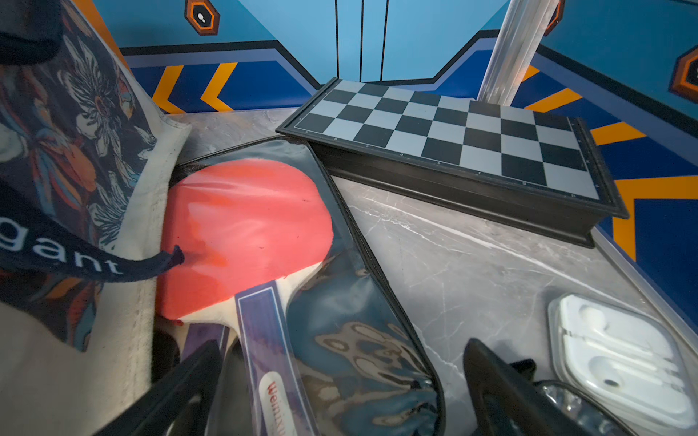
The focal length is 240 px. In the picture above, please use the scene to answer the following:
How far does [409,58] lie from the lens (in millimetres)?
407

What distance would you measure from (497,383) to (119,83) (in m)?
0.342

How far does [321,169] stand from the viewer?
0.799 feet

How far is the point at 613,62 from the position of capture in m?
0.263

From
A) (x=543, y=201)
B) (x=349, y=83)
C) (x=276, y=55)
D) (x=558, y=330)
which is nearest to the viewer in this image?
(x=558, y=330)

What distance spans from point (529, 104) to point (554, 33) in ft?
0.276

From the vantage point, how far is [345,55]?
1.304 ft

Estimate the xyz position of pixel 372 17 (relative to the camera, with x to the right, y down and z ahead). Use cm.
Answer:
(4.6, -27.3, 36.6)

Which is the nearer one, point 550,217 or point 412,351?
point 412,351

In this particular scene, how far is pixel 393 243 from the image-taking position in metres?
0.220

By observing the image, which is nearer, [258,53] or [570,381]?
[570,381]

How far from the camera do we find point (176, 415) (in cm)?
7.2

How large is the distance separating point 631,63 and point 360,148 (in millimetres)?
287

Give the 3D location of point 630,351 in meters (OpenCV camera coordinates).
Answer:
(0.178, 0.079, 0.150)

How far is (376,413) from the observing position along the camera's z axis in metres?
0.121

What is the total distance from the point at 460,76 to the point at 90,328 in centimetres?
53.9

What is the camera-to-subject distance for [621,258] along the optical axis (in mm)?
206
